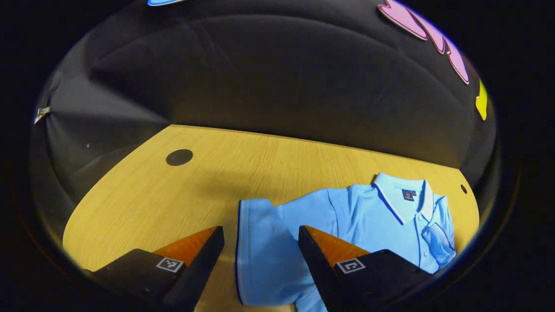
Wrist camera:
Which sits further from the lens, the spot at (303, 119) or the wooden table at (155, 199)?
spot at (303, 119)
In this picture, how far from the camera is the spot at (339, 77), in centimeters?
19.5
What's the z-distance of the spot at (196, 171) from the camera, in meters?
0.201
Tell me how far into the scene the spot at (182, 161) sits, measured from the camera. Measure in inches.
8.5
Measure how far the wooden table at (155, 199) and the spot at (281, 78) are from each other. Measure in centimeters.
25.5
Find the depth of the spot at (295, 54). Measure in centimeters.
17.5
